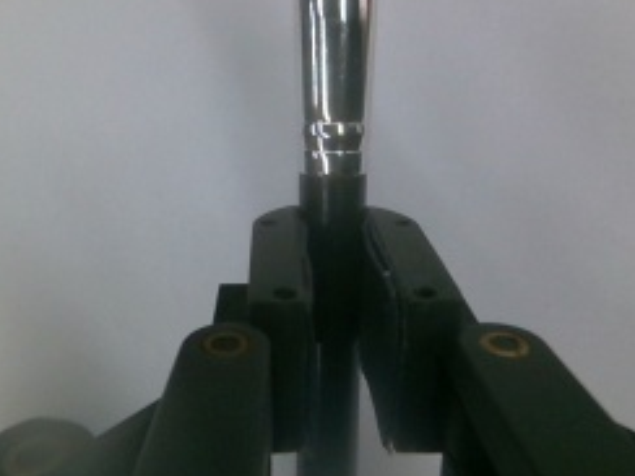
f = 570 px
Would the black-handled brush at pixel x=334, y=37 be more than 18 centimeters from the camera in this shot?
No.
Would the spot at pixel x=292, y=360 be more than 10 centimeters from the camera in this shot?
No.
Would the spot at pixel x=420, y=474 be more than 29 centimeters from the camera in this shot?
No.
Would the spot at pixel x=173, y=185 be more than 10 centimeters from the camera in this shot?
Yes.
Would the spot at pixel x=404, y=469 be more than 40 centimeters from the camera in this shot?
No.
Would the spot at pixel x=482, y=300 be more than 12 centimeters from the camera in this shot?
Yes.
